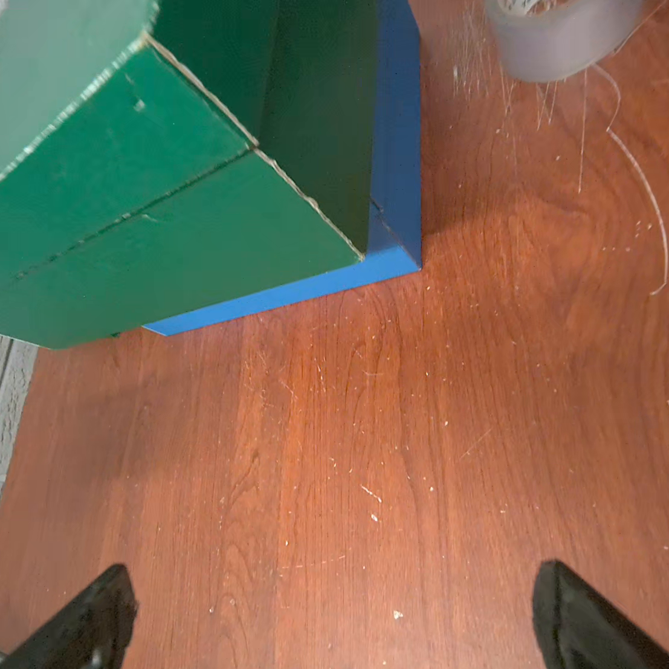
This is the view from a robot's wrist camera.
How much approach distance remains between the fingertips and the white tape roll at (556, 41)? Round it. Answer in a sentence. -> Counting only the direction the gripper points, the white tape roll at (556, 41) is ahead of the jaw tips by 28 centimetres.
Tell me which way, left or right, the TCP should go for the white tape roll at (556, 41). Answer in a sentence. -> To line up with the white tape roll at (556, 41), the gripper must shift right.
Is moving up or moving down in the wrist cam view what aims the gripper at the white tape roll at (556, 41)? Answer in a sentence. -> In the camera picture, the vertical way to aim at the white tape roll at (556, 41) is up.
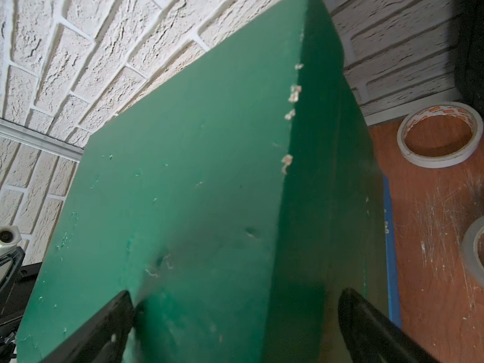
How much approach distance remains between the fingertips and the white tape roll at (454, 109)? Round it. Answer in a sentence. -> Counting only the direction the gripper points, the white tape roll at (454, 109) is ahead of the jaw tips by 26 centimetres.
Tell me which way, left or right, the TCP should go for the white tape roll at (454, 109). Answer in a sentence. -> To line up with the white tape roll at (454, 109), the gripper must shift right.
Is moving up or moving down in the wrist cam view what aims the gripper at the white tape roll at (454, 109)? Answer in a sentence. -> In the camera picture, the vertical way to aim at the white tape roll at (454, 109) is up.
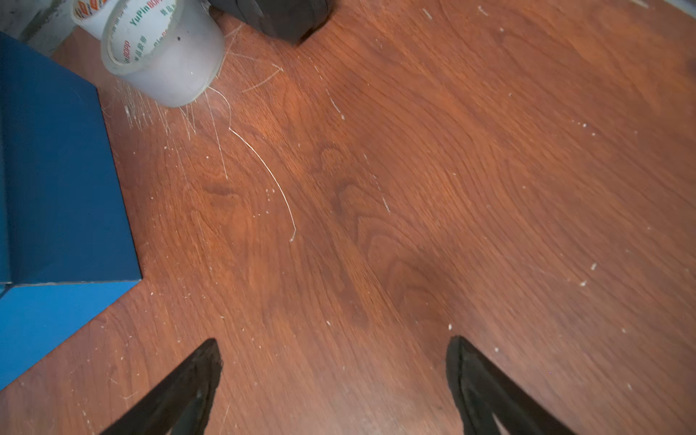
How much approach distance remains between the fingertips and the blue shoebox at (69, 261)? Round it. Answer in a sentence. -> Counting only the direction the gripper points, the blue shoebox is ahead of the jaw tips by 8 centimetres.
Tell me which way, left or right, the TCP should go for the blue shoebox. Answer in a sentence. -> To line up with the blue shoebox, the gripper must shift left.
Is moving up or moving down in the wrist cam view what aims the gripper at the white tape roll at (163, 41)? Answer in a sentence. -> In the camera picture, the vertical way to aim at the white tape roll at (163, 41) is up.
